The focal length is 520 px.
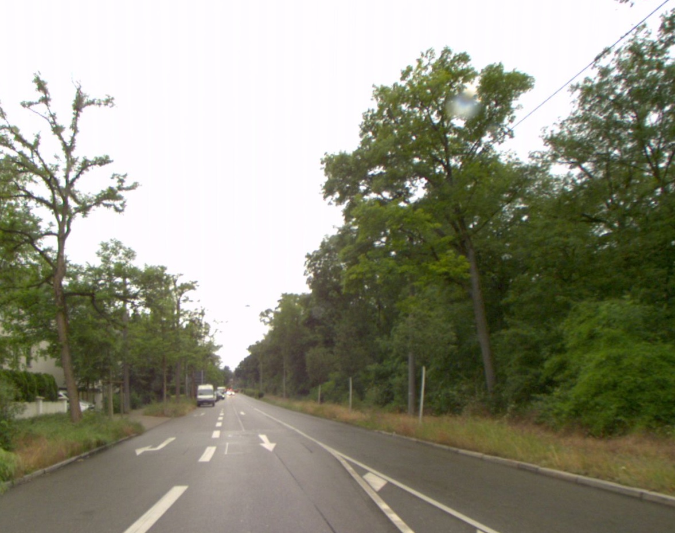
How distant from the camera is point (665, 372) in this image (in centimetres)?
1681

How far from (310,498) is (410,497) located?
158cm

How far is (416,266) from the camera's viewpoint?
2577cm

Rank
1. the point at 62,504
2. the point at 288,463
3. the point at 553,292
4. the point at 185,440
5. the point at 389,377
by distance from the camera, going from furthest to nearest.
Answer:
the point at 389,377 → the point at 553,292 → the point at 185,440 → the point at 288,463 → the point at 62,504

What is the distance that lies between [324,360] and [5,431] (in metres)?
28.3

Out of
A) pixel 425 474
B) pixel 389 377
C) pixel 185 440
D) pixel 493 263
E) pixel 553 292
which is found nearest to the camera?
pixel 425 474

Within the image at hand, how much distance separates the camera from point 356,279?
26.4 meters

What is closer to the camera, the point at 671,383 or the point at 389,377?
the point at 671,383

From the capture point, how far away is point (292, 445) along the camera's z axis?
1443cm

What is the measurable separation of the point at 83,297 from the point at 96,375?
18.3 meters

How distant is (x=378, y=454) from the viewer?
1312 centimetres

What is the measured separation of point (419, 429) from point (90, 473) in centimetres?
1041

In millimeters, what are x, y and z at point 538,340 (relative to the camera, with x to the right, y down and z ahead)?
(7889, 3138, 22809)

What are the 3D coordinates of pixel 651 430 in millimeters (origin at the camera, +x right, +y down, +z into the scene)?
(8753, 4776, 16060)

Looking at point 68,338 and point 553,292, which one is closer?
point 68,338

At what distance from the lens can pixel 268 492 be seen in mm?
7714

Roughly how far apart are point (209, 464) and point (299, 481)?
312 centimetres

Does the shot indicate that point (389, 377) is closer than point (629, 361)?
No

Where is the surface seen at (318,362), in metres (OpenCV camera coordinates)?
(-1.46, 6.70, 36.78)

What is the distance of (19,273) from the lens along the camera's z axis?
78.7 ft

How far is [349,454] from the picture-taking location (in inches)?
516

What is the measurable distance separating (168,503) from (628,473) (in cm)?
760

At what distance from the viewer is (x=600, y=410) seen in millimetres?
16933
